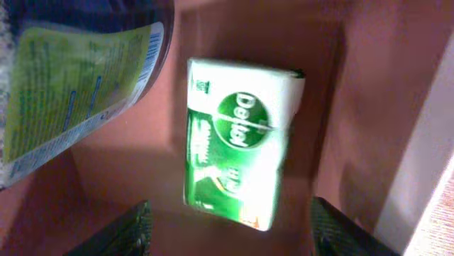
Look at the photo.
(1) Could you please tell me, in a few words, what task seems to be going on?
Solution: Picking up or placing a small packet
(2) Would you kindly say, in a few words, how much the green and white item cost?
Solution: Can't tell from the photo
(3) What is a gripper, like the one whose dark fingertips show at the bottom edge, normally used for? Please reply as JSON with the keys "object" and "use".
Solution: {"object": "gripper", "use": "grasping and moving objects"}
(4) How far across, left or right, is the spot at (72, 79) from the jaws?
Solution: left 0.050 m
